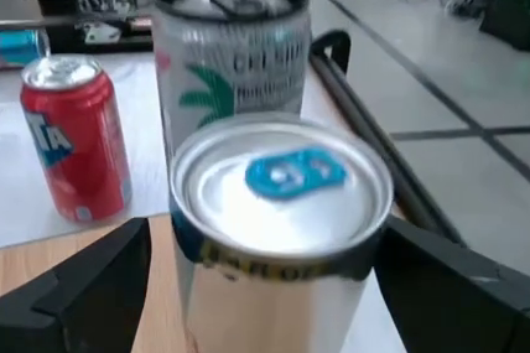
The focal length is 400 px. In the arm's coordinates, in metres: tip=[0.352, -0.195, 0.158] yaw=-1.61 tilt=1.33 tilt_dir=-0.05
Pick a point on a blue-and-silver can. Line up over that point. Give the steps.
Blue-and-silver can: pixel (279, 248)
Spot straight below the gripper: (257, 241)
Offset right in the image ≈ 0.001 m
Offset up in the image ≈ -0.022 m
Image right, in the arm's axes = (cos(yaw), sin(yaw)) = (cos(-1.61), sin(-1.61)) = (-0.039, -0.999)
Image up, in the arm's axes = (-sin(yaw), cos(yaw)) = (0.999, -0.039)
Move = offset right × image right + offset up × image up = 0.001 × (-0.039, -0.999) + (-0.022) × (0.999, -0.039) = (-0.022, 0.000) m
Target = tip + move = (0.352, -0.195) + (-0.022, 0.000) = (0.330, -0.195) m
Distance to move = √((-0.022)² + 0.000²) = 0.022 m
Lined up already (within 0.02 m)? 0.022 ≥ 0.02, so no
